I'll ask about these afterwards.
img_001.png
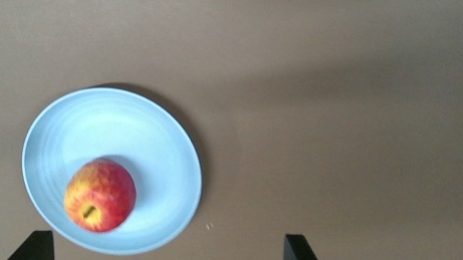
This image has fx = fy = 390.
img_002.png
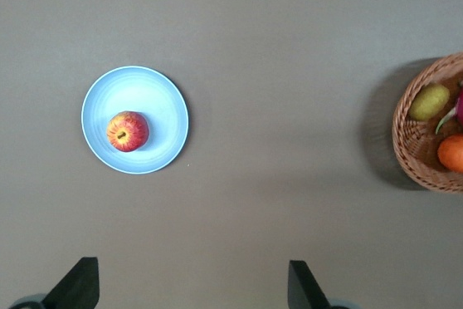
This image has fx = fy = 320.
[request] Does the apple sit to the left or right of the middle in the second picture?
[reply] Left
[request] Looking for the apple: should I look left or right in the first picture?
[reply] Left
